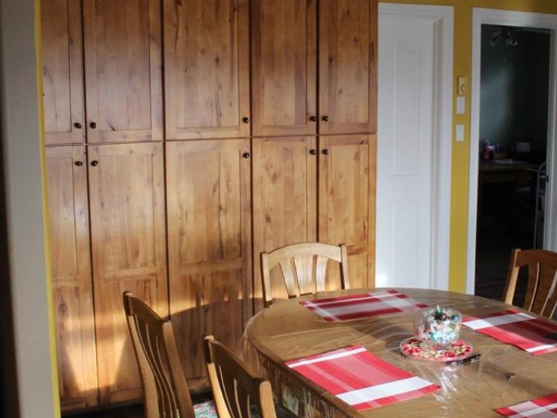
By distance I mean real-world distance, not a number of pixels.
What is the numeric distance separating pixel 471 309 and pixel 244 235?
4.37 ft

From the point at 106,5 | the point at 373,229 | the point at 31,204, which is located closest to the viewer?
the point at 31,204

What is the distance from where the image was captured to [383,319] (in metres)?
2.59

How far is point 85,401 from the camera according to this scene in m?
3.49

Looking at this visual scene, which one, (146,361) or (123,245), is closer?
(146,361)

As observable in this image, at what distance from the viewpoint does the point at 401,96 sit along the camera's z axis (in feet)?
15.5

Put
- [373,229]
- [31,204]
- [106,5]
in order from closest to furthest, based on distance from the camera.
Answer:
[31,204], [106,5], [373,229]

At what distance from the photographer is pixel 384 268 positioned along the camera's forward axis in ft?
15.7

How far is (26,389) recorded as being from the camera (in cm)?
231

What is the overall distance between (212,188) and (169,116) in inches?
15.6

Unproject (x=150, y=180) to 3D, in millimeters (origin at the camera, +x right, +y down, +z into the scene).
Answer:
(-576, -128, 3479)

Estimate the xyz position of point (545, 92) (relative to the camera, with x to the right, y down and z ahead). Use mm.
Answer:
(3064, -1334, 8844)

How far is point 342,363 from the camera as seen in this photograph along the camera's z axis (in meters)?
2.19

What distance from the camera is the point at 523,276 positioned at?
648cm

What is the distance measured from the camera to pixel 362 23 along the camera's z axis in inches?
152

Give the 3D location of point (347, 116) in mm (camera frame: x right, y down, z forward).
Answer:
(350, -464, 3889)

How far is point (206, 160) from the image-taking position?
11.8ft

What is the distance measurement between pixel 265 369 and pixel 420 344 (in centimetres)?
47

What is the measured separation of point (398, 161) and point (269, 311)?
230 cm

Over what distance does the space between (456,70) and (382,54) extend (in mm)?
530

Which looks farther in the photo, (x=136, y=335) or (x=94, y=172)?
(x=94, y=172)

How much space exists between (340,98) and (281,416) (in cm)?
157
